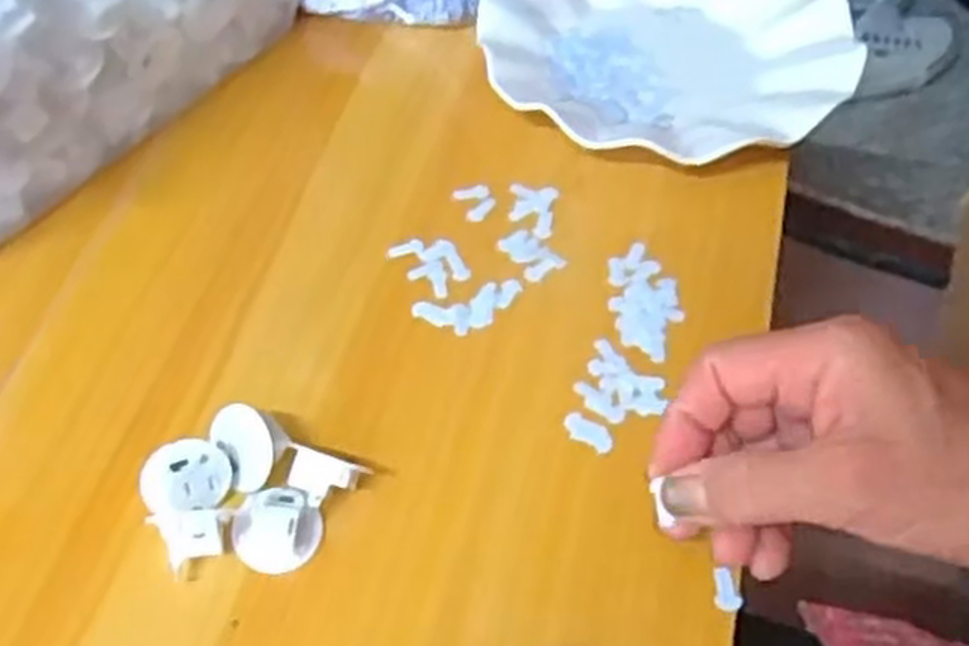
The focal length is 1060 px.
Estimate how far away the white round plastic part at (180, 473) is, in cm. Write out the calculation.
Edges: (137, 478), (234, 478)
Physical size ≈ 3.6 cm
Size in pixels = 234 − 137 = 97 px
Distance = focal length × physical size / size in pixels = 1060 × 3.6 / 97 = 39.3 cm
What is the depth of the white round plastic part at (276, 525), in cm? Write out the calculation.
Edges: (229, 531), (324, 531)
Physical size ≈ 3.4 cm
Size in pixels = 324 − 229 = 95 px
Distance = focal length × physical size / size in pixels = 1060 × 3.4 / 95 = 37.9 cm
